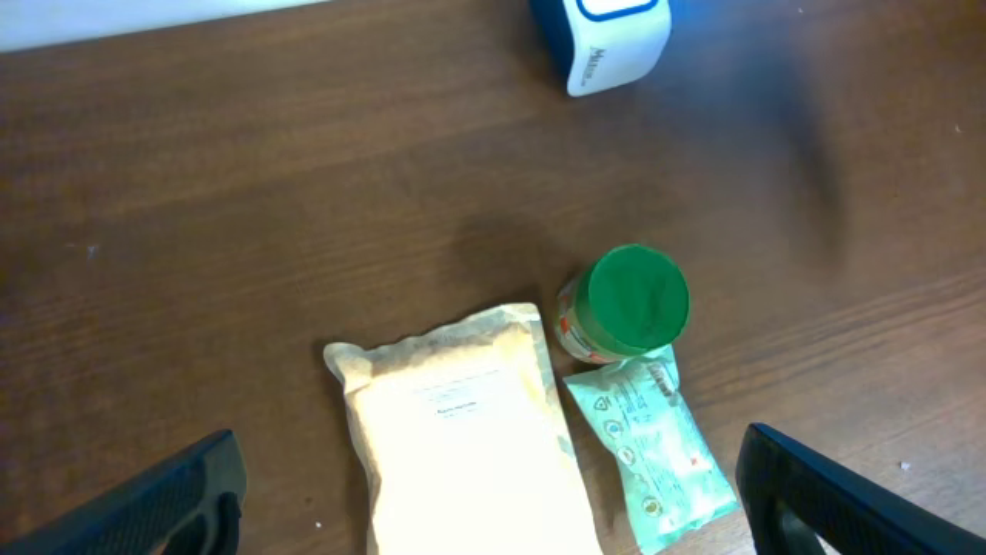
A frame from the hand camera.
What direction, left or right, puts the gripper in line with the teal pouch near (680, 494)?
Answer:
Right
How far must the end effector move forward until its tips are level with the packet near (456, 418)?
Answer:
Approx. 18.1 cm
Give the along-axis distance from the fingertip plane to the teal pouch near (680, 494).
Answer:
Approx. 15.7 cm
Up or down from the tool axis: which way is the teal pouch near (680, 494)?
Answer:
Down
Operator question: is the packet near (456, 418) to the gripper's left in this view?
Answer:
Yep
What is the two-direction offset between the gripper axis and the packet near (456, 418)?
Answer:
2.4 cm left, 15.2 cm down
